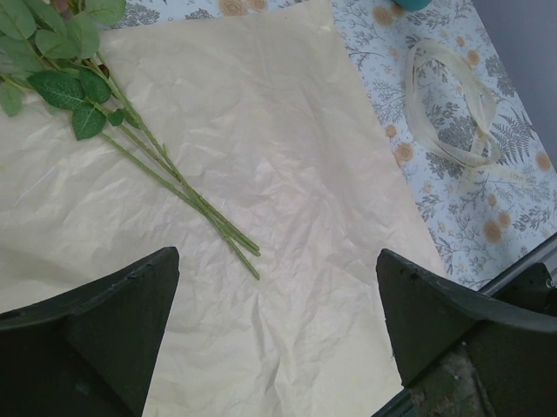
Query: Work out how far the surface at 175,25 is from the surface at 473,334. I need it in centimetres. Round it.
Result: Approximately 47cm
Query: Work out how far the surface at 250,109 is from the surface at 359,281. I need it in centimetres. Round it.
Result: Approximately 26cm
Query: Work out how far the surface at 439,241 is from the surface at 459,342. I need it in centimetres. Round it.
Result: Approximately 47cm
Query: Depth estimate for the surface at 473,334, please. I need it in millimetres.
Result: Approximately 75mm
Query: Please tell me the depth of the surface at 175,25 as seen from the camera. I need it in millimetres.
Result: Approximately 428mm
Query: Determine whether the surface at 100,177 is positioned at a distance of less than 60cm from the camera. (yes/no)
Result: Yes
